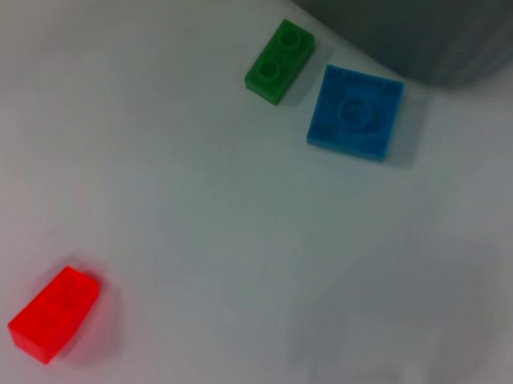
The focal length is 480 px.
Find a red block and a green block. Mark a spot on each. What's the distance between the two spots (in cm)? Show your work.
Red block: pixel (46, 323), depth ~ 18.1 cm
Green block: pixel (284, 56), depth ~ 20.7 cm
Offset across the image ~ 13.9 cm
Depth offset = 20.7 - 18.1 = 2.6 cm
Total distance = sqrt(offset across the image**2 + depth offset**2) = sqrt(13.9**2 + 2.6**2) = 14.1 cm
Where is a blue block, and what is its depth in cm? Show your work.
Position in the image: (355, 112)
Opposite edges: (344, 152), (365, 74)
Span in the image = sqrt((365 - 344)**2 + (152 - 74)**2) = 81 px
True span ~ 3.4 cm
Depth = focal length * true span / span in the image = 480 * 3.4 / 81 = 20.1 cm
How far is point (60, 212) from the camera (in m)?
0.207
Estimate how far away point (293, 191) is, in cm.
20.4
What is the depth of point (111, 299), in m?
0.199
